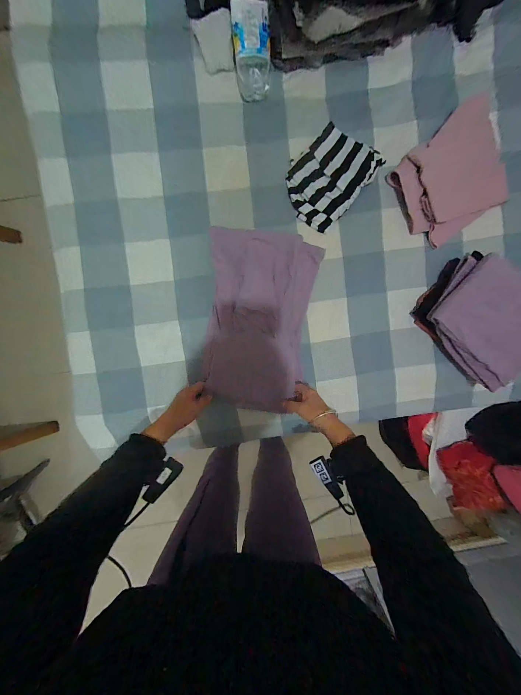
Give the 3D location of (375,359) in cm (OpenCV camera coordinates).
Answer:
(29.8, 3.0, 60.2)

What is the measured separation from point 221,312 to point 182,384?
0.197m

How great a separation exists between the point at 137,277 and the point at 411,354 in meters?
0.683

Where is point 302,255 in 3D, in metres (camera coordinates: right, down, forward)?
(0.097, -0.211, 0.533)

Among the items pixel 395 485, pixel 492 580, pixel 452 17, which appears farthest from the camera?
pixel 492 580

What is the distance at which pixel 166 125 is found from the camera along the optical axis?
534 millimetres

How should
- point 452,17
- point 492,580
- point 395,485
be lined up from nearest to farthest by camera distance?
point 395,485
point 452,17
point 492,580

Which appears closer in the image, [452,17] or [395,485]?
[395,485]

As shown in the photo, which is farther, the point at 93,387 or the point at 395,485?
the point at 93,387

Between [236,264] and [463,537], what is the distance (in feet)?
4.867

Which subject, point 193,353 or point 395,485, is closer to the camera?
point 395,485

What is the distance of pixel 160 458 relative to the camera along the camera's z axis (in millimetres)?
426

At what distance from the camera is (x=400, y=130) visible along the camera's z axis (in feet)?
1.909

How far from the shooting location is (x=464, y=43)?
549 millimetres

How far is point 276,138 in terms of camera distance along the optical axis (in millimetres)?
546

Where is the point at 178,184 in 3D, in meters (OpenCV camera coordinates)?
(-0.189, -0.378, 0.540)

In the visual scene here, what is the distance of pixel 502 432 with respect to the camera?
683mm

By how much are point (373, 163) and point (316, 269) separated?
0.843 ft

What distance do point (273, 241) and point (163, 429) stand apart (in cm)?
44.6

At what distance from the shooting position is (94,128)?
1.853 feet

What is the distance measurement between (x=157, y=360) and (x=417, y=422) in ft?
2.808

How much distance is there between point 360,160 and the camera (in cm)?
52.0

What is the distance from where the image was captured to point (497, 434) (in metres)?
0.692
